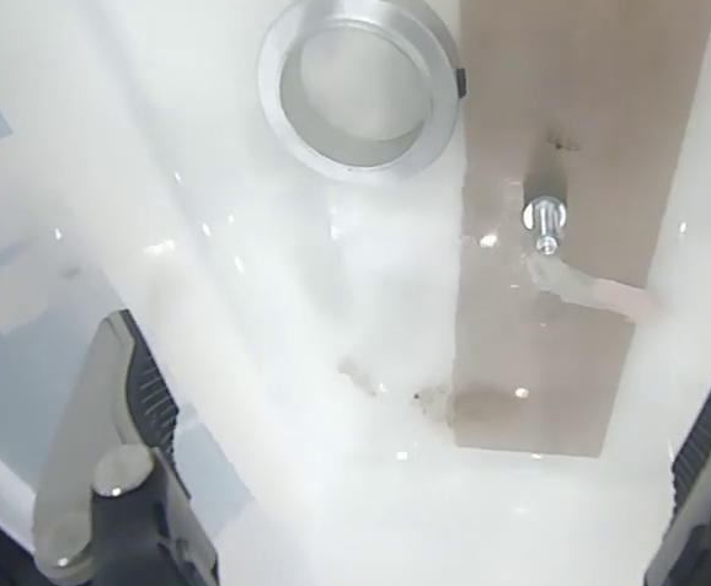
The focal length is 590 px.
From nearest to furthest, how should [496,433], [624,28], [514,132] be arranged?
[624,28] < [514,132] < [496,433]

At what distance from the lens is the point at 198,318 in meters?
0.23

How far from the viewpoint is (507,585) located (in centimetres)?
34.6

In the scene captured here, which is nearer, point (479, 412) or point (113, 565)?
point (113, 565)

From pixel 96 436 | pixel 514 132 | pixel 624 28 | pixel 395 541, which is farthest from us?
pixel 395 541

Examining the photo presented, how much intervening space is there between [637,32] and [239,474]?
0.26 meters

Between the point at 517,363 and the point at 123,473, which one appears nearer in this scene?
the point at 123,473

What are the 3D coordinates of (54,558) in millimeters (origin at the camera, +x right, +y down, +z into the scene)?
(-42, 37, 87)

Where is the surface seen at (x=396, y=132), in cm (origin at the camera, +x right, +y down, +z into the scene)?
(1.3, -4.5, 16.1)

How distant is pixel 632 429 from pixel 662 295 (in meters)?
0.07

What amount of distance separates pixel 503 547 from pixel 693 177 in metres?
0.23

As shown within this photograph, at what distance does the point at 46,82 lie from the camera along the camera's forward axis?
0.17 meters

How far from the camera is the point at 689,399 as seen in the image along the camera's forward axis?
0.21m

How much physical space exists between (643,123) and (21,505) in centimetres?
17.6

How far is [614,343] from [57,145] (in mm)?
196

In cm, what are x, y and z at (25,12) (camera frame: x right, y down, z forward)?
(-8.7, -7.5, 16.0)

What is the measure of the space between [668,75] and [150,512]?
0.15 metres

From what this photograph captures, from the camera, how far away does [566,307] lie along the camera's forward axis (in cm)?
19.5

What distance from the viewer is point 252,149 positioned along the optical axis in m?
0.18

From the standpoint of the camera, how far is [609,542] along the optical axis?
0.962 feet

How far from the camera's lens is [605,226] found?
6.74 inches

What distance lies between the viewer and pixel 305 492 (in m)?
0.31

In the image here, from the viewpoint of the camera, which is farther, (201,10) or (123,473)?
(201,10)
